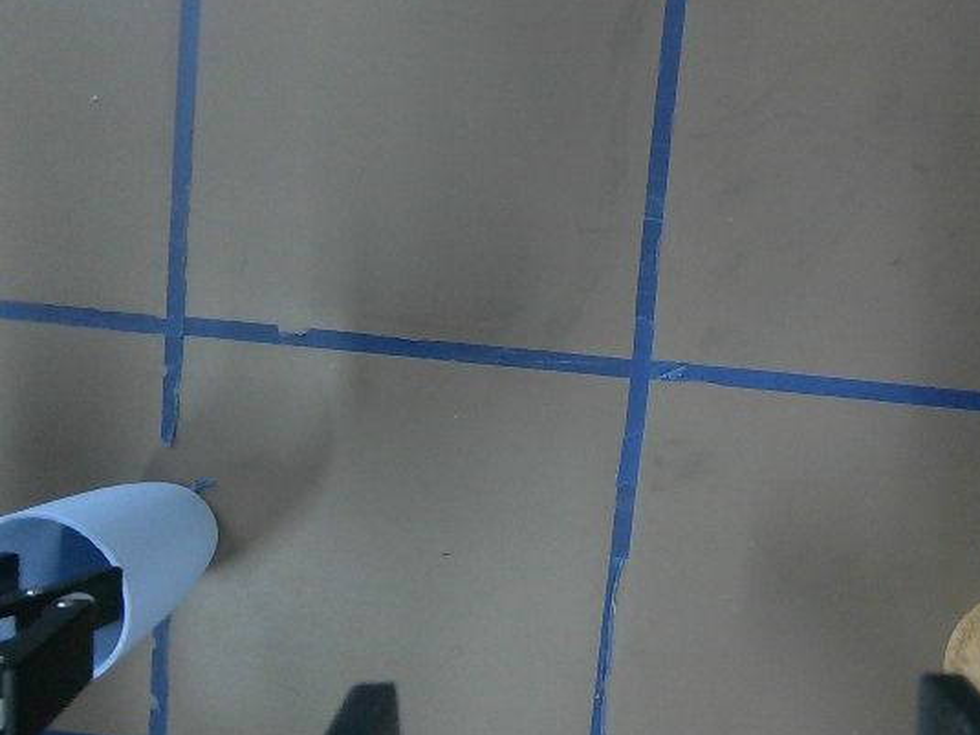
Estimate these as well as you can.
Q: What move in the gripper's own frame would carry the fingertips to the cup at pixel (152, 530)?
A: 8.4 inches to the left, 1.3 inches down, 9.0 inches forward
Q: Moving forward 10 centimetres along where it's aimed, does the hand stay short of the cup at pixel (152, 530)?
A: yep
